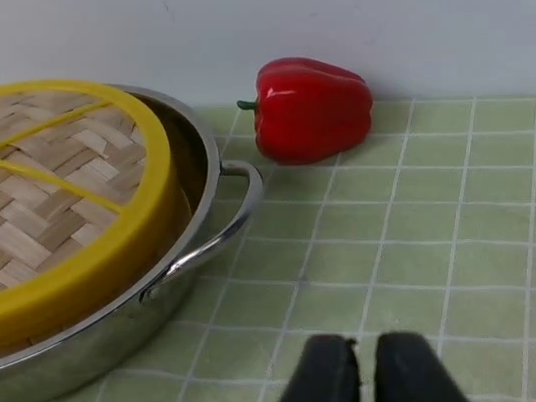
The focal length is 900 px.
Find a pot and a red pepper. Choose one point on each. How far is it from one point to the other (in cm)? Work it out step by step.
Pot: at (21, 380), depth ≈ 49.0 cm
Red pepper: at (310, 105), depth ≈ 65.0 cm
Offset across the image ≈ 22.0 cm
Depth offset = 65.0 - 49.0 = 16.0 cm
Distance = √(offset across the image² + depth offset²) = √(22.0² + 16.0²) = 27.2 cm
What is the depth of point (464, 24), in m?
0.676
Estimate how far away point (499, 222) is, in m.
0.596
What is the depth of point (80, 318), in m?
0.509
